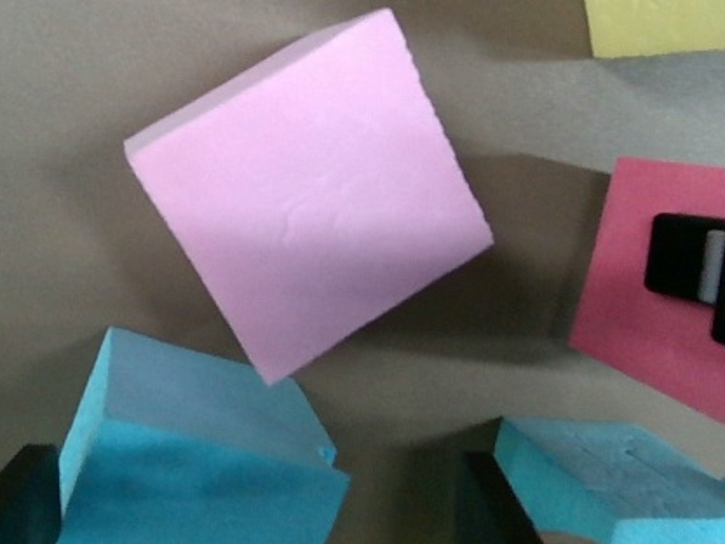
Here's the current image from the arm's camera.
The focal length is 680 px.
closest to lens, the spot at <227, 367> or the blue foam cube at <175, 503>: the blue foam cube at <175, 503>
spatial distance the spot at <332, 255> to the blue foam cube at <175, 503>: 0.066 metres
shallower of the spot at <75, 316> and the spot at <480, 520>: the spot at <480, 520>
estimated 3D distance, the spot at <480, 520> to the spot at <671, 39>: 0.141 metres
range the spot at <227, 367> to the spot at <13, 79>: 0.101 metres
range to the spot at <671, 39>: 0.192 metres
